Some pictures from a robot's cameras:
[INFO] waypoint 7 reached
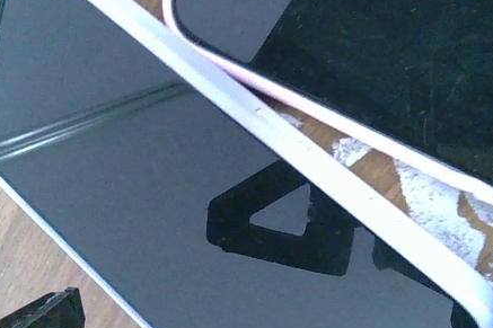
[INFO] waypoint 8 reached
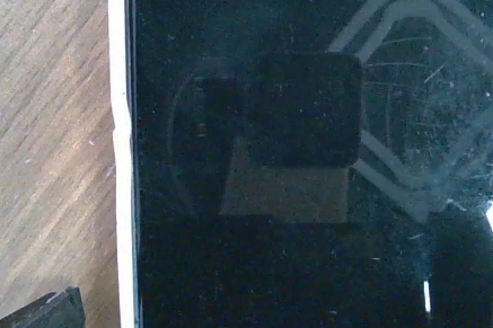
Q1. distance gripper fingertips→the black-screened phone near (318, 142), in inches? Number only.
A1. 1.5

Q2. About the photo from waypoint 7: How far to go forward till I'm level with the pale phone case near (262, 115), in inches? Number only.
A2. 0.8

